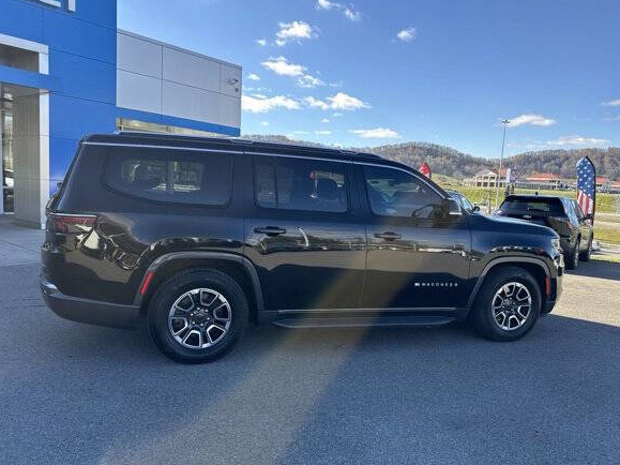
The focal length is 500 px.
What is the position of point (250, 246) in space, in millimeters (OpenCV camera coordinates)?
(-535, 130, 4452)

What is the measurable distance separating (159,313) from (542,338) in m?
4.24

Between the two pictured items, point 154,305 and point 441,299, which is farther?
point 441,299

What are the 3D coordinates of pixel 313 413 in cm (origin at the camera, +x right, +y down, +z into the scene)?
(2, 130, 359)

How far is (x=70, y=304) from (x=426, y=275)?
3.33 m

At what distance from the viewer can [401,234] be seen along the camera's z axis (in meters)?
4.92

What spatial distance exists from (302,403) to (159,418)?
1.04 metres

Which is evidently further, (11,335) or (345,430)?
(11,335)

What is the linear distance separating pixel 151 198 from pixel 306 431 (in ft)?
7.66

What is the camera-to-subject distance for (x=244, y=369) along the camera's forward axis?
171 inches

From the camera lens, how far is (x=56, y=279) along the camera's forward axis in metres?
4.22

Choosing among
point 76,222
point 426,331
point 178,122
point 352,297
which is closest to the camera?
point 76,222

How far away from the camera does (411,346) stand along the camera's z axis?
518 cm

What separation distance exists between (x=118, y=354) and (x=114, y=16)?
1224 cm

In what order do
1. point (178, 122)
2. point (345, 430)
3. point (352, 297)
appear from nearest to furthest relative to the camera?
1. point (345, 430)
2. point (352, 297)
3. point (178, 122)

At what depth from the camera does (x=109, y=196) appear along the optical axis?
4206 mm

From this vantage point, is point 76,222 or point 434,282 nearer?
point 76,222

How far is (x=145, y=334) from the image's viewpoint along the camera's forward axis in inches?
204

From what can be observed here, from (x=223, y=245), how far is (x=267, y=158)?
3.08ft

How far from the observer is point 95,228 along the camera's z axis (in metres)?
4.12

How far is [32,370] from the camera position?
4.13 m

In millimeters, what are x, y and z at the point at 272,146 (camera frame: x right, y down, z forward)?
(-355, -816, 4747)

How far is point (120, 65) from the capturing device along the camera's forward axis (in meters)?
16.2
